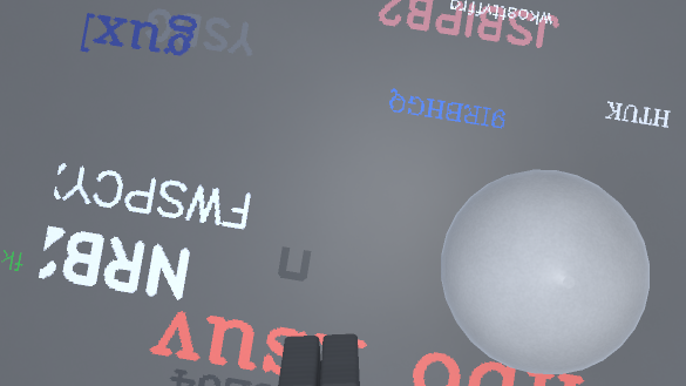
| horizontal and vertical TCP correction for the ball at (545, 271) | 5.3 cm right, 0.3 cm up. |
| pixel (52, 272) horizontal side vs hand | Left. |
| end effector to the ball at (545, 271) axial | 2.5 cm. |
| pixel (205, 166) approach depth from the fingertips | 9.3 cm. |
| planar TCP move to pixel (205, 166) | 4.3 cm left, 0.1 cm up. |
